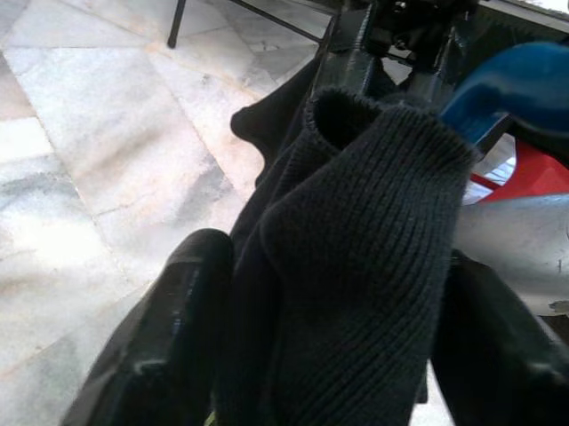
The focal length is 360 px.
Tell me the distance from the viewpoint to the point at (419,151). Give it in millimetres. Depth: 61 mm.
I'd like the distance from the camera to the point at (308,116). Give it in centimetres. 8.0 cm.
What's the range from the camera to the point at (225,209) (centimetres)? That's 88.4 cm.
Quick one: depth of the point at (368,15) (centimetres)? I'd estimate 11.3 cm.
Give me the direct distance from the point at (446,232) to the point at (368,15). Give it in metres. I get 0.081 m.
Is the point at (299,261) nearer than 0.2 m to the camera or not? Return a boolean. true
